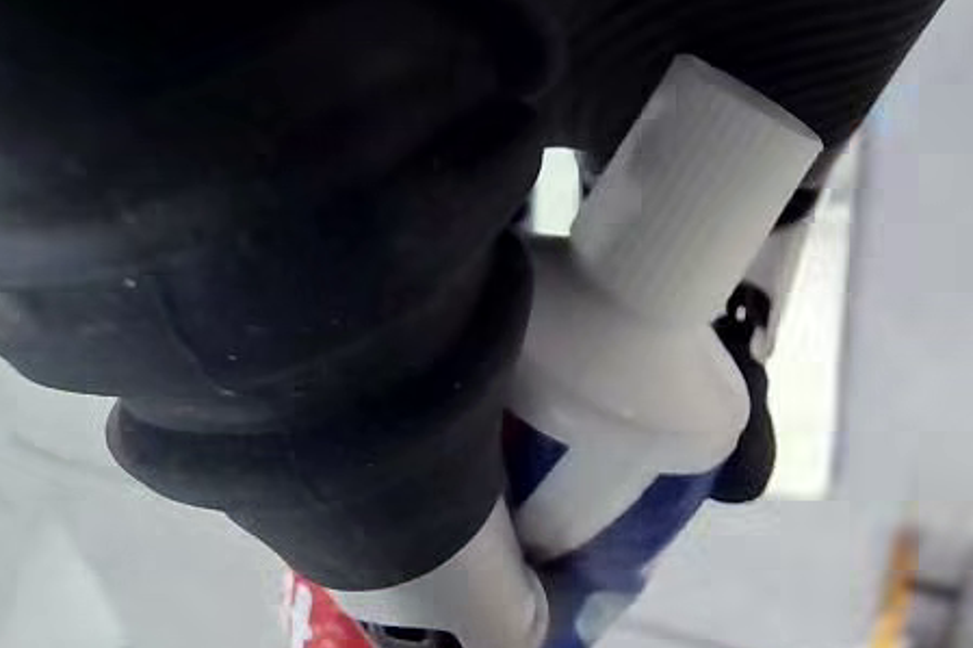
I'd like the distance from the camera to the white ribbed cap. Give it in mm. The distance from the camera to the white ribbed cap comes out to 88 millimetres.
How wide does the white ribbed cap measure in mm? The real width of the white ribbed cap is roughly 24 millimetres.
